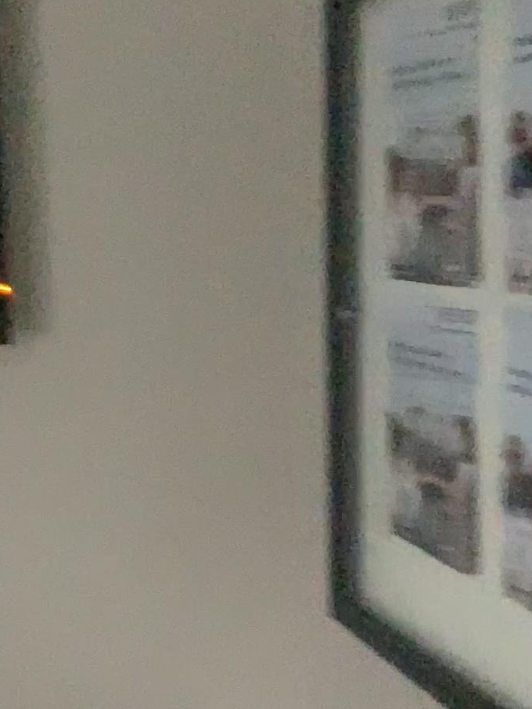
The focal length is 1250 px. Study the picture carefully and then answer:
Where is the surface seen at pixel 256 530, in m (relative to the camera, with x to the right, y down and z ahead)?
(-0.02, 0.35, 2.51)

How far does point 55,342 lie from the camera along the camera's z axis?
7.64 feet

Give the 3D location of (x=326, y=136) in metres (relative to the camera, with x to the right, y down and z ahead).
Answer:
(0.11, -0.41, 2.37)

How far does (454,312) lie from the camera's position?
1.90 meters

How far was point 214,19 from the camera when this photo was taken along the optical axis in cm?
236

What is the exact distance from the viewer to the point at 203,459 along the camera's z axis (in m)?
2.46

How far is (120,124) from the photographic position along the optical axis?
7.61 ft

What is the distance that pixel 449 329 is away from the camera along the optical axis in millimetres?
1917

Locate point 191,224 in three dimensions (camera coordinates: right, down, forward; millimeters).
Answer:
(-143, -248, 2393)

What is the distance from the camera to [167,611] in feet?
8.11

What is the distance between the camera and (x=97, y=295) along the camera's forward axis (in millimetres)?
2344

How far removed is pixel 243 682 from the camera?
2.54 metres
